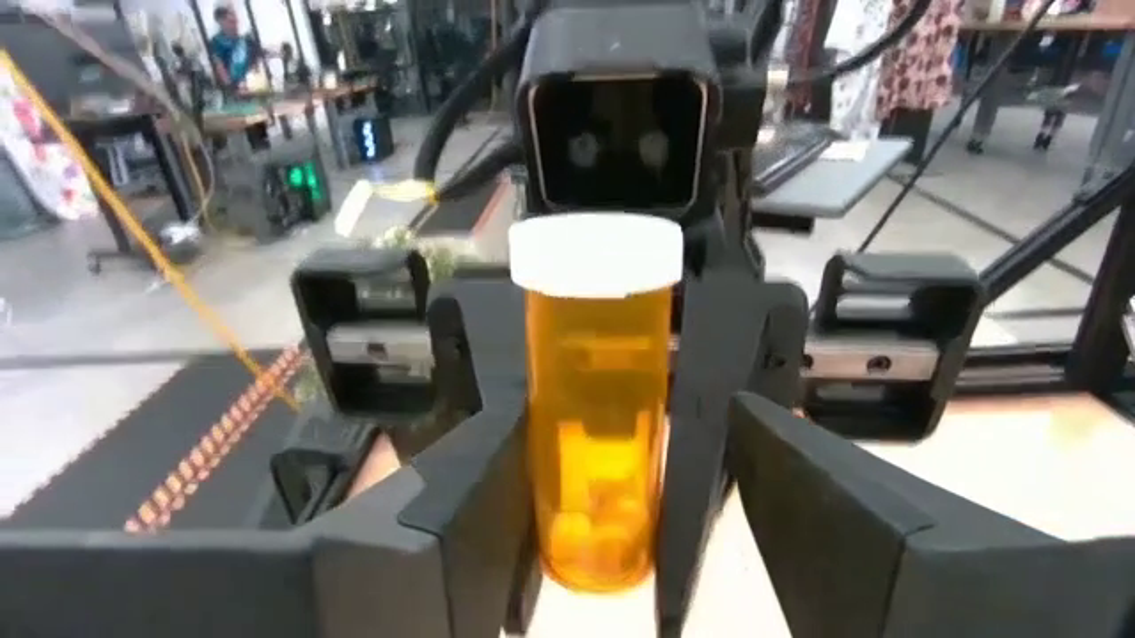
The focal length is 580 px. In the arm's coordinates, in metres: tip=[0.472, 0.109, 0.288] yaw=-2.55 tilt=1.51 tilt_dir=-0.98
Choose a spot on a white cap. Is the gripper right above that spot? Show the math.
White cap: pixel (586, 256)
Going straight down, the gripper lands at: (625, 425)
Offset right in the picture ≈ -0.005 m
Offset up in the picture ≈ -0.016 m, after correcting for the viewing angle (in raw pixels, the point is above the landing spot)
Picture right, in the arm's axes = (cos(yaw), sin(yaw)) = (cos(-2.55), sin(-2.55)) = (-0.830, -0.558)
Picture up, in the arm's axes = (-sin(yaw), cos(yaw)) = (0.558, -0.830)
Move = offset right · picture right + offset up · picture up = -0.005 · (-0.830, -0.558) + (-0.016) · (0.558, -0.830) = (-0.005, 0.016) m
Goal = tip + move = (0.472, 0.109) + (-0.005, 0.016) = (0.467, 0.125) m
Length of the move = √((-0.005)² + 0.016²) = 0.017 m
Lined up (within 0.02 m)? 0.017 < 0.02, so yes
